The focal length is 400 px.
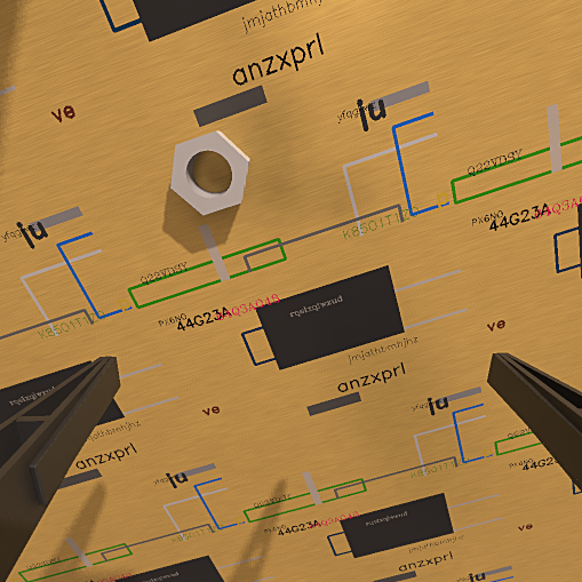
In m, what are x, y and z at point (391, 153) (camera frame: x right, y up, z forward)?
(0.049, 0.066, 0.195)

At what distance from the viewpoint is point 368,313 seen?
0.227 metres

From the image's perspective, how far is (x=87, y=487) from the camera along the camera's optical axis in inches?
10.39

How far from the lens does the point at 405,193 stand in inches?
7.97

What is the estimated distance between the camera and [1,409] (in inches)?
9.37

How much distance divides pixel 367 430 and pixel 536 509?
0.489ft

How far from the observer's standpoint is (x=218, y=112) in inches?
7.24

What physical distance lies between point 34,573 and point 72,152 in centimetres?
30.5

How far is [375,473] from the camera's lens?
0.272 meters

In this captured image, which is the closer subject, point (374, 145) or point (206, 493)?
point (374, 145)

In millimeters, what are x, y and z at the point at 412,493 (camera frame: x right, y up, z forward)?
(84, -141, 280)

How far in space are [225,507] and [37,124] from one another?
255mm

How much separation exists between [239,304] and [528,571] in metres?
0.317

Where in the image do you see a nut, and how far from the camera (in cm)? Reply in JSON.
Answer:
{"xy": [189, 182], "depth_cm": 18.1}

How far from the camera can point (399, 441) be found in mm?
262

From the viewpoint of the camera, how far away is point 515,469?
0.276 meters

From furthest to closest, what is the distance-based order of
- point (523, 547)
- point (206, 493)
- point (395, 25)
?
point (523, 547)
point (206, 493)
point (395, 25)

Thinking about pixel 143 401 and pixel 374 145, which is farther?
pixel 143 401
